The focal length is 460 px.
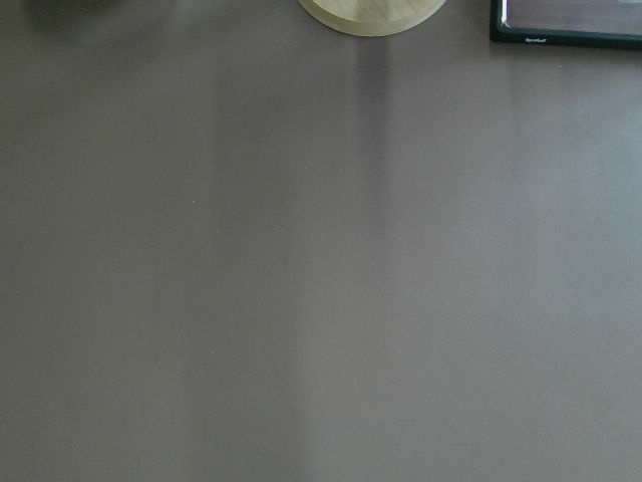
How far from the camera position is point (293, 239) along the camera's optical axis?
14.59 inches

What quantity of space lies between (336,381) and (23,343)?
0.832 feet

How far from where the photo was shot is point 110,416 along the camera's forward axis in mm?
368

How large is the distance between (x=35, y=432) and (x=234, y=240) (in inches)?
8.68

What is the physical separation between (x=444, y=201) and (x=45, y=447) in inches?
14.69

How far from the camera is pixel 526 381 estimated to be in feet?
1.177

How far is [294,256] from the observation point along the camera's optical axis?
37.0 centimetres

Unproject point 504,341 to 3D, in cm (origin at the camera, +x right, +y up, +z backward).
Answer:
(14.1, -8.0, -36.1)

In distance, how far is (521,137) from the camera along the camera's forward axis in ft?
1.210

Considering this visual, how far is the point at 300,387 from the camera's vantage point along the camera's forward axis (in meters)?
0.364

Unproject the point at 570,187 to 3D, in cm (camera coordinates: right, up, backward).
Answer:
(19.5, 4.1, -36.5)

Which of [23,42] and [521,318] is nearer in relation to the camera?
[521,318]

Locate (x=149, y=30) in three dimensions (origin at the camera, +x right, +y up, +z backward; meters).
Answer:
(-0.142, 0.173, -0.383)

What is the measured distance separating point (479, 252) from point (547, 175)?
81 mm

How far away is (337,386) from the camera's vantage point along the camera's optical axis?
0.363m

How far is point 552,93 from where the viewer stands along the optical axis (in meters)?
0.370

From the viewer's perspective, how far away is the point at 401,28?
1.226ft

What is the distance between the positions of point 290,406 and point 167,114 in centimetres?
25.4

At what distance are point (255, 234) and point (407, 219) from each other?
0.401 ft
